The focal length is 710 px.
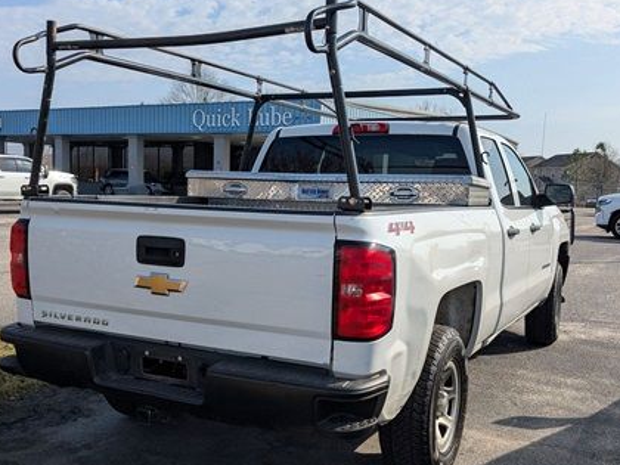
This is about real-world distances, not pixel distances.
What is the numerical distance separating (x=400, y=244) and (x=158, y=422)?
2.33 metres

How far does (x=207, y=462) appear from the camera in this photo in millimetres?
3923

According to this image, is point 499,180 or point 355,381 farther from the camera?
point 499,180

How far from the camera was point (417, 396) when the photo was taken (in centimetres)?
346

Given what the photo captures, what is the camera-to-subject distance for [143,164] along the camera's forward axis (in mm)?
44798

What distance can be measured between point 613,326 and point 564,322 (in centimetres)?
50

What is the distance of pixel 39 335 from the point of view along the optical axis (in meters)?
3.53

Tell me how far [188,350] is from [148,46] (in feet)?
4.99

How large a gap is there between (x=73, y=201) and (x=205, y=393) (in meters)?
1.26

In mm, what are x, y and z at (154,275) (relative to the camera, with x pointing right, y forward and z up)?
(-735, 3310, -202)

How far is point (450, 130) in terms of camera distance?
528cm

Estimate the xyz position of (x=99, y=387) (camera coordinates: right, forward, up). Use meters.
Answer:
(-1.02, 3.35, -0.75)

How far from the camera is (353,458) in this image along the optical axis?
4.05 meters

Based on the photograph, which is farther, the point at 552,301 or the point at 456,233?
the point at 552,301

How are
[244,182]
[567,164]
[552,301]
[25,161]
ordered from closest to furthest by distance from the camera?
1. [244,182]
2. [552,301]
3. [25,161]
4. [567,164]

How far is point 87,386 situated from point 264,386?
1.05 m

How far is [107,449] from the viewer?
4.05 meters

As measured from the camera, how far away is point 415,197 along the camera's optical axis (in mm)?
4725

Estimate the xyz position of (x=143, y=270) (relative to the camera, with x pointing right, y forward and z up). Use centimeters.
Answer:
(-79, 334, -18)

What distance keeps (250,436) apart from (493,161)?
2.74 m

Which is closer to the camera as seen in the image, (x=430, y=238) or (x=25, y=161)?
(x=430, y=238)

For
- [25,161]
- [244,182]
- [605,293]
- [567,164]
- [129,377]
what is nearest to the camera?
[129,377]

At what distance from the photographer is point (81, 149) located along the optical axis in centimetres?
4937
